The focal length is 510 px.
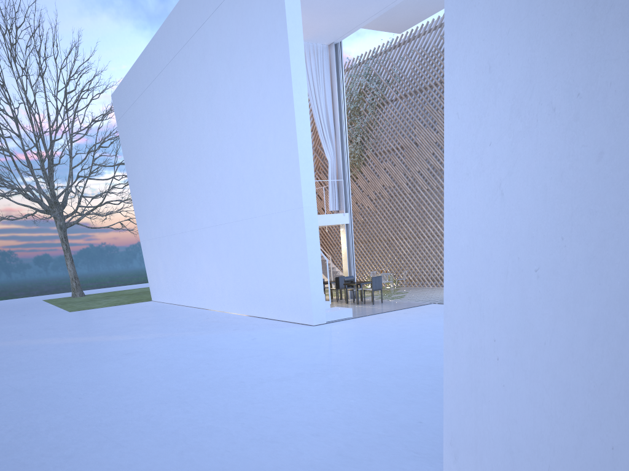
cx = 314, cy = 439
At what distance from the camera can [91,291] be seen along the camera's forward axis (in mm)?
19682

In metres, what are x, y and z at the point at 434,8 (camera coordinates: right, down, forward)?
(1.72, -6.18, 7.26)

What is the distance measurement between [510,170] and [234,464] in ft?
5.53

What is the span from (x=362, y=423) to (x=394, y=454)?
49 cm

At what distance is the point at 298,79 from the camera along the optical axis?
5.52 metres

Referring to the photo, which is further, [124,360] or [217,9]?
[217,9]

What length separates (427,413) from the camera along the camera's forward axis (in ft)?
9.70

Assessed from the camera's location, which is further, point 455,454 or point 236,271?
point 236,271

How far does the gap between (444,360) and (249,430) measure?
1.39m

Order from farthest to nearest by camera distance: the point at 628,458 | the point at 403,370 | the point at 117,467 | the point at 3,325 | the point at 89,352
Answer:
the point at 3,325 → the point at 89,352 → the point at 403,370 → the point at 117,467 → the point at 628,458

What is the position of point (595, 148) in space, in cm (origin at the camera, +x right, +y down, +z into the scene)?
(71, -74, 128)

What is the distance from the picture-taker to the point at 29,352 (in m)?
6.55

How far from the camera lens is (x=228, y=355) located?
16.9ft

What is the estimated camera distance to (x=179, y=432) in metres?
3.05

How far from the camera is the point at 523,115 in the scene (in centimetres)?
142

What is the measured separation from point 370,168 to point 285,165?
463cm

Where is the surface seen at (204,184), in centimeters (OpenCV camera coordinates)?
(-177, -408, 813)

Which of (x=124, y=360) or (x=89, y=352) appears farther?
(x=89, y=352)

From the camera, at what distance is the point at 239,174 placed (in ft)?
23.1

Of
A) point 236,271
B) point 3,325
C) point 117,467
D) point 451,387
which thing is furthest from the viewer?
point 3,325

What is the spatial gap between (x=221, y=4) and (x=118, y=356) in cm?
464

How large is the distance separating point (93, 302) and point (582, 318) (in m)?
14.6

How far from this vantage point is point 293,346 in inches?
209
